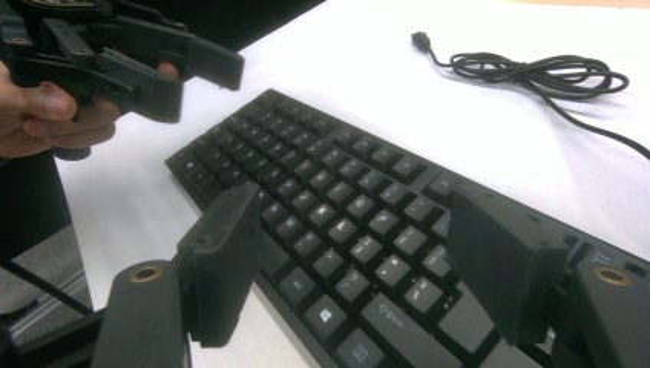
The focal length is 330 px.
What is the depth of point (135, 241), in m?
0.263
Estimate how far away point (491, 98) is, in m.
0.271
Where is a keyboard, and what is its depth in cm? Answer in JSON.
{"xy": [359, 284], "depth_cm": 16.5}
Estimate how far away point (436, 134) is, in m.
0.258
